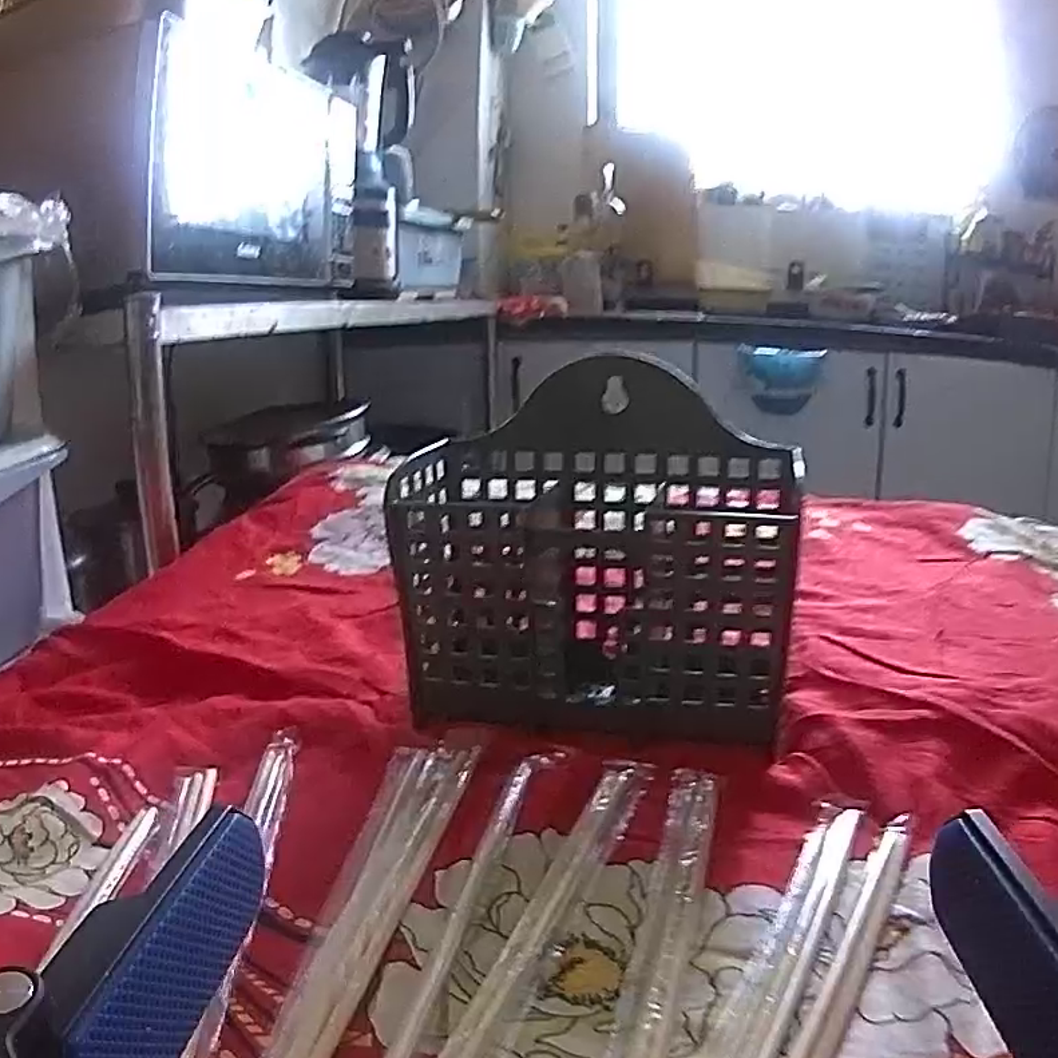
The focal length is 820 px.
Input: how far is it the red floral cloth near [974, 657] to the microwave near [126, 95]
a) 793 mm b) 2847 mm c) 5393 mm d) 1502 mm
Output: a)
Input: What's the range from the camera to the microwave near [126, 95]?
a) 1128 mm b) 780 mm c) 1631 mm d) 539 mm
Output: d)
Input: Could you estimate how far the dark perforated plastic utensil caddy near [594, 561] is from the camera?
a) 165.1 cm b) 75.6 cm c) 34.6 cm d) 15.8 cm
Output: c)
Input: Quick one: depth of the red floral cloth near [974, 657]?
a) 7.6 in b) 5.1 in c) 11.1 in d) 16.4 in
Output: d)
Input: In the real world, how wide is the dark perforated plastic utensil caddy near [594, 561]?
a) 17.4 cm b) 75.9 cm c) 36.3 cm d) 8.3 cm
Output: a)
